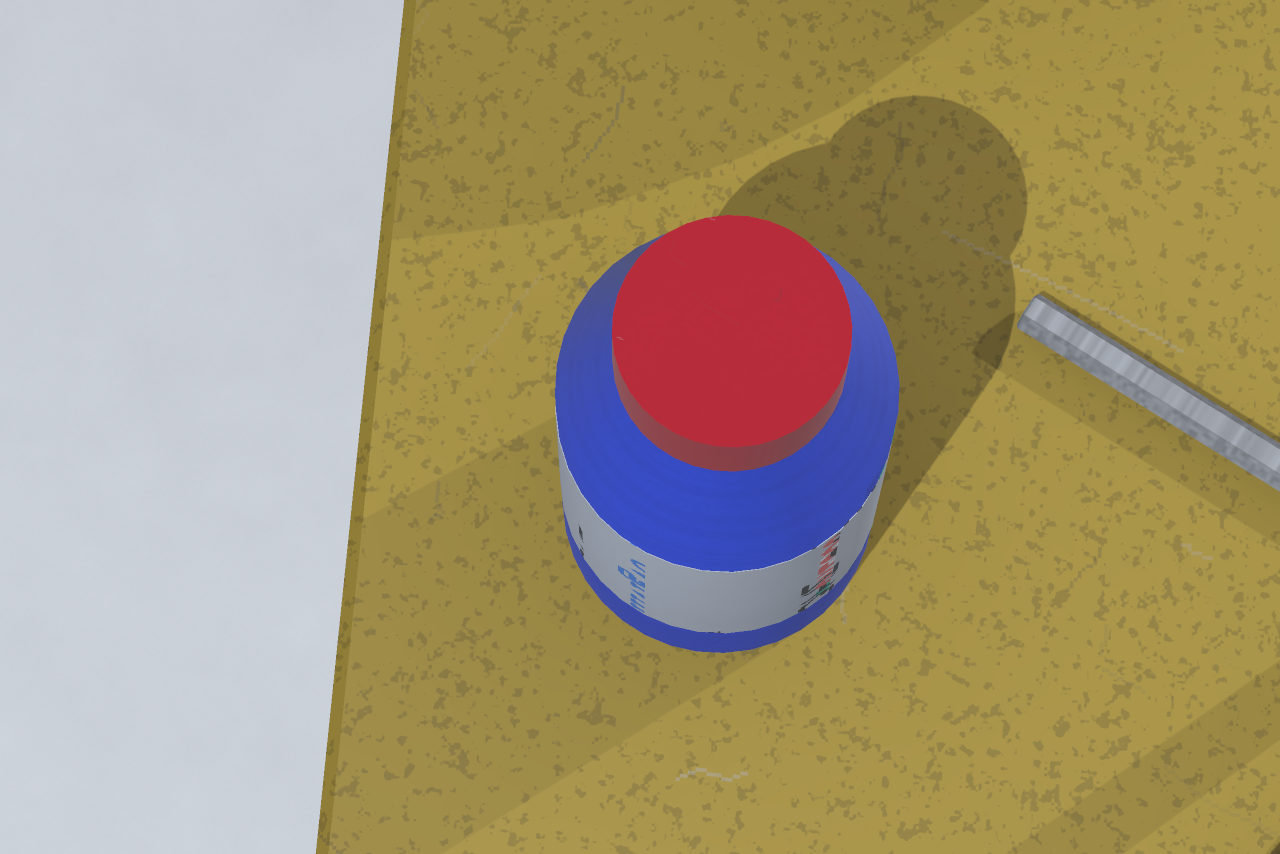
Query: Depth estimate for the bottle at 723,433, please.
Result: About 54.4 cm
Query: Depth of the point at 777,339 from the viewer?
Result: About 54.7 cm
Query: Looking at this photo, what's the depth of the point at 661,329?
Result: About 54.7 cm
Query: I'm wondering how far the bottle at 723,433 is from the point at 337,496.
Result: About 93.3 cm
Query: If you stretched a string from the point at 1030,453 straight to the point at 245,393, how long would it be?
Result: About 86.0 cm
